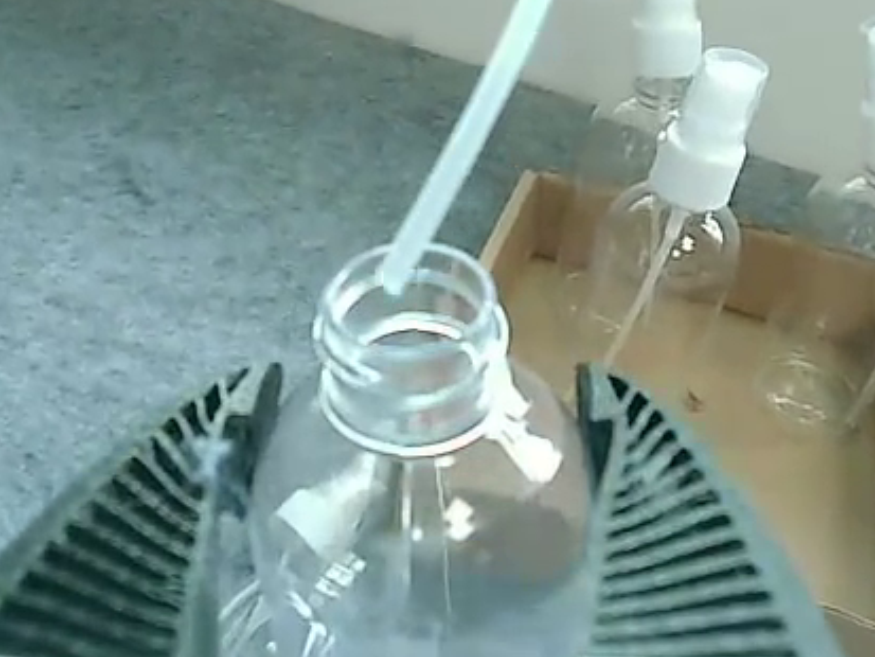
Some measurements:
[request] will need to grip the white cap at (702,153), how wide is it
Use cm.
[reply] 1.8 centimetres
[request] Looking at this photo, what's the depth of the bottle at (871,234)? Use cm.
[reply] 29.7 centimetres
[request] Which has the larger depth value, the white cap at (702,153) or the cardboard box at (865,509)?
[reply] The cardboard box
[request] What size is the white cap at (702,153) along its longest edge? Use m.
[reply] 0.044 metres
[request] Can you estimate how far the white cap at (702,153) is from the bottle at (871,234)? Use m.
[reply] 0.079 metres
